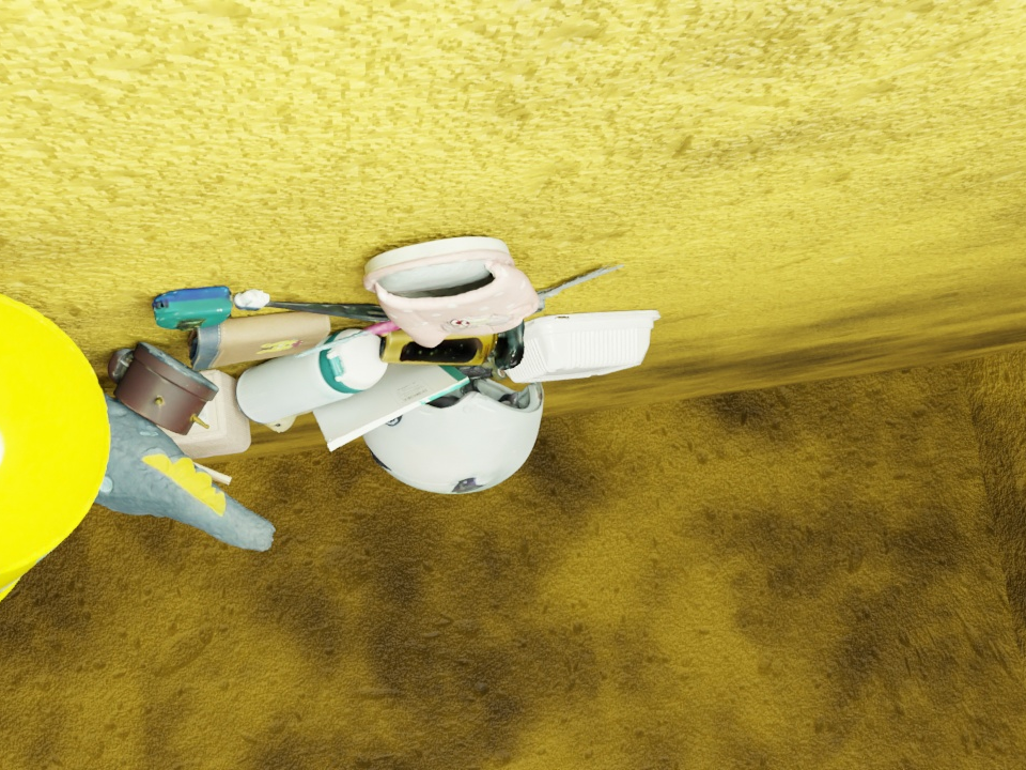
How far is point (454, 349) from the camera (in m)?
0.920
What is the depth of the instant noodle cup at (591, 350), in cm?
112.2
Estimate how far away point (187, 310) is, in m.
0.705
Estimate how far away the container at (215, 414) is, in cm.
112.7
